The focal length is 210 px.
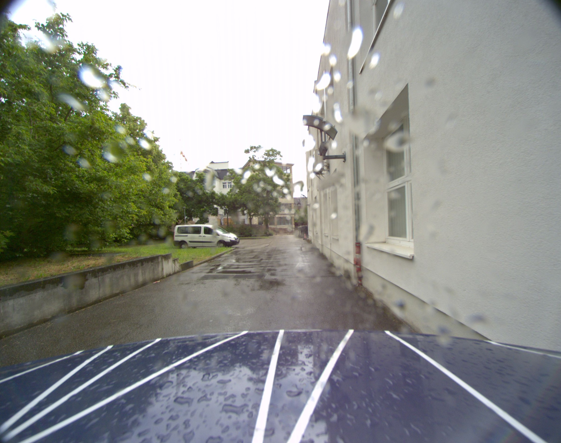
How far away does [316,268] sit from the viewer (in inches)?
306

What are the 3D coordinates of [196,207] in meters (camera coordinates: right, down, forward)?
(-12.21, -2.05, 30.44)

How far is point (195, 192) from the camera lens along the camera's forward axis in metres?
31.5

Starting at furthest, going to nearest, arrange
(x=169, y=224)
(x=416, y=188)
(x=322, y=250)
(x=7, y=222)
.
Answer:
(x=169, y=224) → (x=322, y=250) → (x=7, y=222) → (x=416, y=188)

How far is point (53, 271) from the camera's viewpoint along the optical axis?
515cm

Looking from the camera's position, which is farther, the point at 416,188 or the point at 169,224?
the point at 169,224

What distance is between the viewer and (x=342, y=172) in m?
5.65

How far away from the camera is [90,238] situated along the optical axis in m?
7.87

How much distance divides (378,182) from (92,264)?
309 inches

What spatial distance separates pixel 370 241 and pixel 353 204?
106cm

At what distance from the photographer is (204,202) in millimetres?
33301

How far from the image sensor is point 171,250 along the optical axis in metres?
15.1

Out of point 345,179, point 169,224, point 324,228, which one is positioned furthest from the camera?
point 169,224

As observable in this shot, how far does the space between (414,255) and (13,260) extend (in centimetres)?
990

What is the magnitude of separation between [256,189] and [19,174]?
82.6 feet

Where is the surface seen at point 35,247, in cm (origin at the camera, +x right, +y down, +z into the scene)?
(-772, 83, 656)

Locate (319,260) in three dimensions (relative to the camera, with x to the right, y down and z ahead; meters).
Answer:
(1.79, 1.78, 9.26)

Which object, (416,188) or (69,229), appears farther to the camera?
(69,229)

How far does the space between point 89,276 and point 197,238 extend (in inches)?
439

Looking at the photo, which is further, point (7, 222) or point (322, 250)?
point (322, 250)

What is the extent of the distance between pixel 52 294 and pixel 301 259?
7.98 m

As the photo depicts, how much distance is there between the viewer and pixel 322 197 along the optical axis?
9.79 metres

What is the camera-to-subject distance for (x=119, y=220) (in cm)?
783
